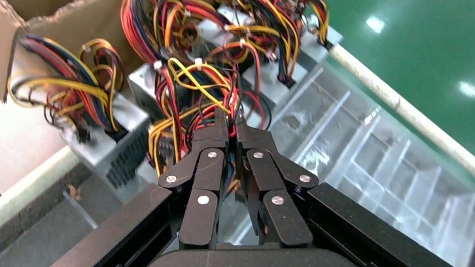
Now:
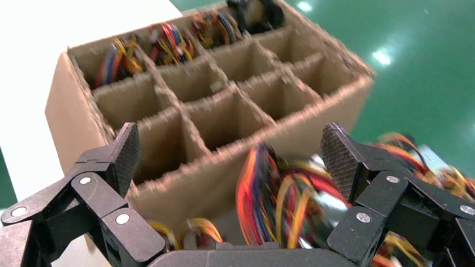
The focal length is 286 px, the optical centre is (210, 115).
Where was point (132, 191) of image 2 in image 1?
[22, 22]
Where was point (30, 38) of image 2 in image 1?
out of view
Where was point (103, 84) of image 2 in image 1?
out of view
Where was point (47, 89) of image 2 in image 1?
out of view
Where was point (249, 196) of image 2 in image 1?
[131, 16]
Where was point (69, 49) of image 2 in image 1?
out of view
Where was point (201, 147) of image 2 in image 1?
out of view
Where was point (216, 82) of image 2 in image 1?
out of view
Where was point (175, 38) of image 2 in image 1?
out of view
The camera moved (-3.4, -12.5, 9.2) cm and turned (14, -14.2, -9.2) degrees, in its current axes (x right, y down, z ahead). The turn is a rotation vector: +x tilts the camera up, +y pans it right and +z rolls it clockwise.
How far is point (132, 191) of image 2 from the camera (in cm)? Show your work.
In image 1: (22, 22)
Lens distortion: small
Without the rotation = (22, 22) rotated by (-14, 14.2, 9.2) degrees = (126, 82)
Parallax in y = 82 − 191 = -109 px
Pixels from centre = 82 − 115 = -33 px
Depth = (focal length × move down − pixels from centre × move ahead) / parallax = (286 × (-12.5) − (-33) × 9.2) / (-109) = (-3575 − (-303.6)) / (-109) = -3271.4 / (-109) = 30.0 cm
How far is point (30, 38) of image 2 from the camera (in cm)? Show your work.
In image 1: out of view, so can't triangulate
Depth ≈ 82.3 cm
